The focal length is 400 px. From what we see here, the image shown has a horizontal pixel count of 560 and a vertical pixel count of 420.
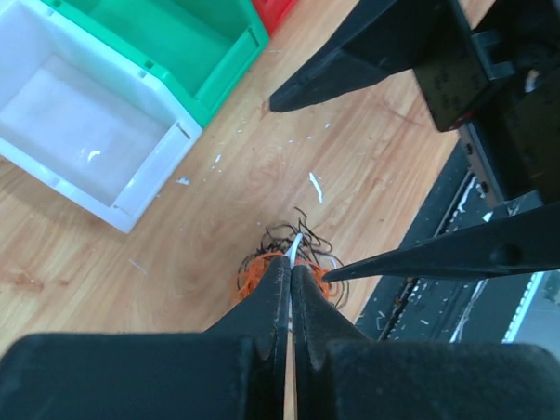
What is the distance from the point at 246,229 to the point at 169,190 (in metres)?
0.09

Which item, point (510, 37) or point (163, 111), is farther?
point (163, 111)

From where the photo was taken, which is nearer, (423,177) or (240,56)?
(240,56)

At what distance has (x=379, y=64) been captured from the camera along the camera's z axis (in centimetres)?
19.1

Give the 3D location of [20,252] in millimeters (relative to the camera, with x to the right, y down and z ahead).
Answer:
(-236, 39, 369)

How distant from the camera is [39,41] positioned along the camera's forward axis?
1.233 ft

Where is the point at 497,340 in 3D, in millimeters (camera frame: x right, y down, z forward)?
(239, 143, 427)

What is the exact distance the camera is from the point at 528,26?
14.7 centimetres

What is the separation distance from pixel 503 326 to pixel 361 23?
1.315 feet

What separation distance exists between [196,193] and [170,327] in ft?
0.43

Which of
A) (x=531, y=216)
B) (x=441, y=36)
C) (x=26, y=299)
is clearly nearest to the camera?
(x=531, y=216)

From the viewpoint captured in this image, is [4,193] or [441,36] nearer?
[441,36]

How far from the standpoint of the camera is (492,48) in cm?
15.8

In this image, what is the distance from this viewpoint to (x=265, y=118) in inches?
17.04

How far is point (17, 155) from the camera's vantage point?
310 millimetres

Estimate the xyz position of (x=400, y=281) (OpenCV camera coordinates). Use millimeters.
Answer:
(133, 78, 434)

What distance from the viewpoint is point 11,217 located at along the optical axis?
373 millimetres

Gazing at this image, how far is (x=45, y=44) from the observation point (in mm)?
384

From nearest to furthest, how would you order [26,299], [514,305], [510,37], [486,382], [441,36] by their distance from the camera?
[486,382] < [510,37] < [441,36] < [26,299] < [514,305]

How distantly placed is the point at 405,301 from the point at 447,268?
30.0 centimetres

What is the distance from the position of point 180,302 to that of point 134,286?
4.6cm

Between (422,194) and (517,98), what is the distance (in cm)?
29.6

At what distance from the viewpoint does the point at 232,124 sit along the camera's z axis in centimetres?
42.5
